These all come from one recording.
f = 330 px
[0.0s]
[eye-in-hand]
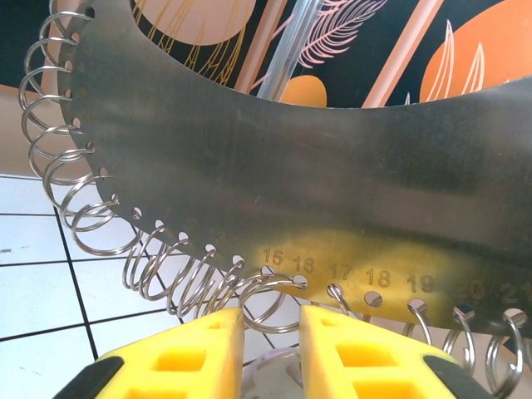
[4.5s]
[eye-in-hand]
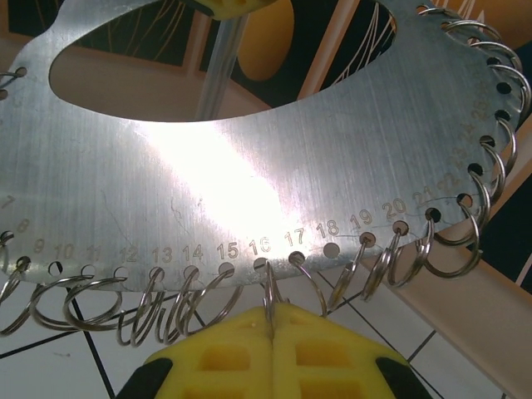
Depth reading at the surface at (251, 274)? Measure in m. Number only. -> 0.089
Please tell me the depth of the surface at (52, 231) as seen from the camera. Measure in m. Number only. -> 0.089
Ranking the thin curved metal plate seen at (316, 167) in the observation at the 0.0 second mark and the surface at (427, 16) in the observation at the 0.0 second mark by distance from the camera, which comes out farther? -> surface at (427, 16) in the observation at the 0.0 second mark
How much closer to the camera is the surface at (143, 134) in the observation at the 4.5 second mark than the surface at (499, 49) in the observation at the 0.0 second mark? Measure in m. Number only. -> 0.365
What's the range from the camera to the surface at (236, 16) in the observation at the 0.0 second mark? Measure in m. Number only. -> 0.652
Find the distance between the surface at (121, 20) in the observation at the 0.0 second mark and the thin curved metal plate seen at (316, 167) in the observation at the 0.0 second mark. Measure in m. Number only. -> 0.074
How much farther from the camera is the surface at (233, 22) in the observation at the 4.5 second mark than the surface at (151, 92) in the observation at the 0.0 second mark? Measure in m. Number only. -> 0.614
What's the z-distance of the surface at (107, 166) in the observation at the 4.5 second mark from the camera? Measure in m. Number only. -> 0.095
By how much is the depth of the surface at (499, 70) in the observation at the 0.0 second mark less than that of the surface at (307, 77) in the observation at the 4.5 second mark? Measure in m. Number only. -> 0.164
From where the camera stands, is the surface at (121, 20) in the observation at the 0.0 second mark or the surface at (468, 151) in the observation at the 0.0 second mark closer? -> surface at (468, 151) in the observation at the 0.0 second mark
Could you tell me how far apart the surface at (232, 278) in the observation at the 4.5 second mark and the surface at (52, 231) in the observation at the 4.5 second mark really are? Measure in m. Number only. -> 0.051
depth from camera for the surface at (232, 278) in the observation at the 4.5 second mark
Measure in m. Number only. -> 0.089
